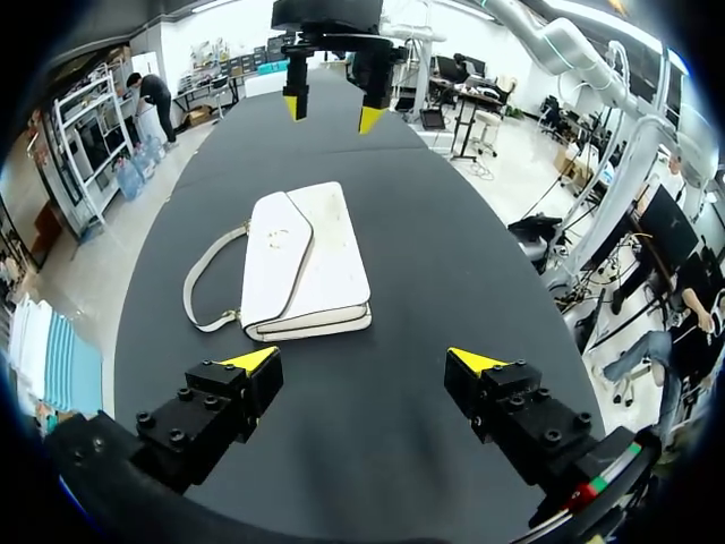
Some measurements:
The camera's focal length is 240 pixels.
> So which is further, the spot at (360,209) or the spot at (281,443)?
The spot at (360,209).
> Tell me: the spot at (417,209) or the spot at (523,181), which is nearer the camera?
The spot at (417,209).
> What distance separates the spot at (210,90) from the camera? Report lengths in mm.
Approximately 2931 millimetres.
> What is the Euclidean distance between the spot at (417,209) and the spot at (555,341)? Report lengths in mm.
Approximately 313 millimetres.
> Is the spot at (555,341) farther from the camera than the spot at (198,188)?
No.
> How much is the distance from the spot at (281,443) to the spot at (198,188)? Report lengths in mm.
Approximately 530 millimetres.
